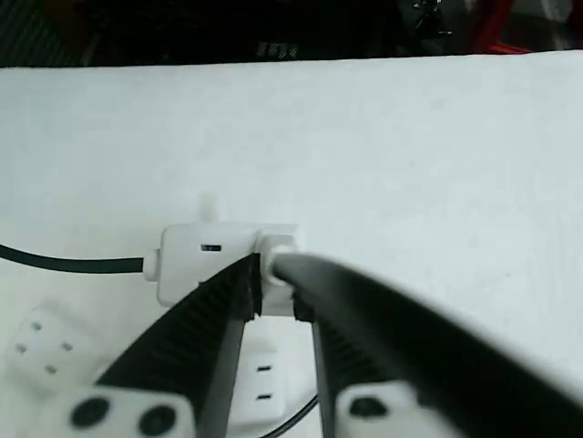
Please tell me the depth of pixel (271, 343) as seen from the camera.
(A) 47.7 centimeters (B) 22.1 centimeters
B
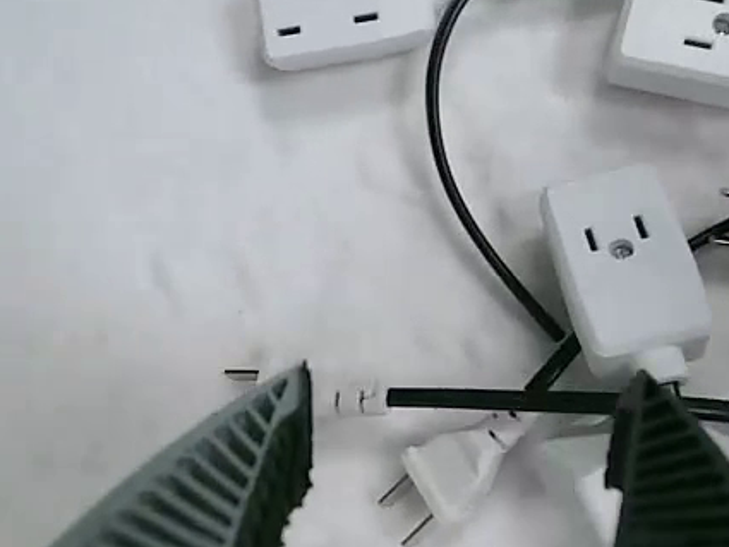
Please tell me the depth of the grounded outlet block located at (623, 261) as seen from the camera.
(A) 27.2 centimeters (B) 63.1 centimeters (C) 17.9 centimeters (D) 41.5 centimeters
C
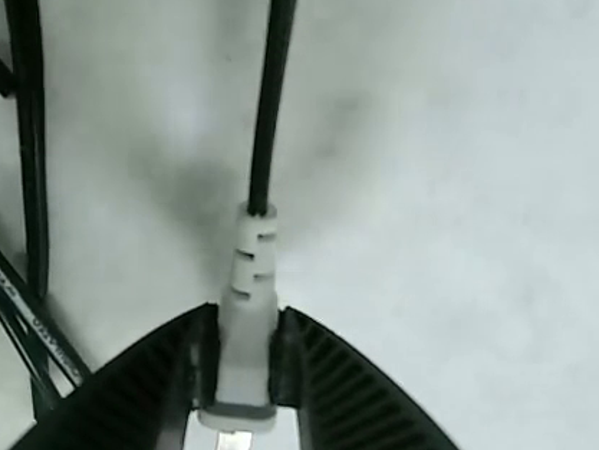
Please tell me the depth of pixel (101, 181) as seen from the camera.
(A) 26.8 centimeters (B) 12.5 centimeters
B
